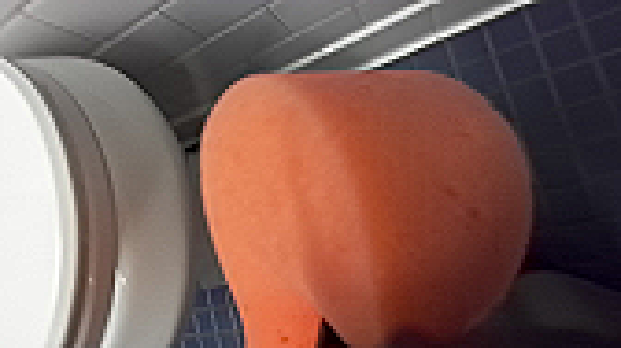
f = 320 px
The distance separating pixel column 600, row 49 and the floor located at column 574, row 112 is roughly 0.084 m.
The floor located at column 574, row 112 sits 0.427 m from the camera.
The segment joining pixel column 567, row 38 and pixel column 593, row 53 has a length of 0.036 m.
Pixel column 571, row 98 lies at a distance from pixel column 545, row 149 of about 0.074 m.
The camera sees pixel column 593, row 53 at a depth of 0.419 m.
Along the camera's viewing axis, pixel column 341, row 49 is 0.481 m out.
